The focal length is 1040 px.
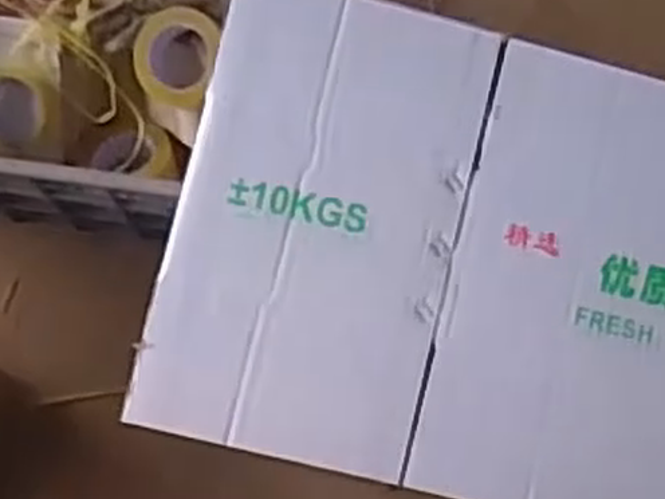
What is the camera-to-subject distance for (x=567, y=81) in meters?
0.94

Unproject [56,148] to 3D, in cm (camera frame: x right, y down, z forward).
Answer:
(-34.0, -12.1, 134.7)

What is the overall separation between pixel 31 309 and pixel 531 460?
2.630 ft

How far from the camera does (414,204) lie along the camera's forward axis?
92.1 cm

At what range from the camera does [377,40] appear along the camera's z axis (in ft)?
3.10

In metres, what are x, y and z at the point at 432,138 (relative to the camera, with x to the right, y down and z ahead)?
(0.090, -0.096, 0.935)

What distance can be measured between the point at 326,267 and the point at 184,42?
52.8cm

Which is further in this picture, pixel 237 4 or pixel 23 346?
pixel 23 346

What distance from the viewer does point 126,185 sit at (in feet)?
3.91

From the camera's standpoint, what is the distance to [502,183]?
928 mm

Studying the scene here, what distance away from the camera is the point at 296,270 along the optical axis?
90.8 centimetres

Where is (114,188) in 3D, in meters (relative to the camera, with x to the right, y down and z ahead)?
(-0.239, -0.064, 1.191)

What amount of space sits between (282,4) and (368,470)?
0.41m

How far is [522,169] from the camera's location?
930 millimetres

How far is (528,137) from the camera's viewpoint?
0.94 metres

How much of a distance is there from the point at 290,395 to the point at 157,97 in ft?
1.87

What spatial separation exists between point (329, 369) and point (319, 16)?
12.20 inches

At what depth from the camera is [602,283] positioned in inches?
36.05

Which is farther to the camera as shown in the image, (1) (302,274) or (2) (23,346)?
(2) (23,346)

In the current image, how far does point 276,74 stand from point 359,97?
0.245 ft
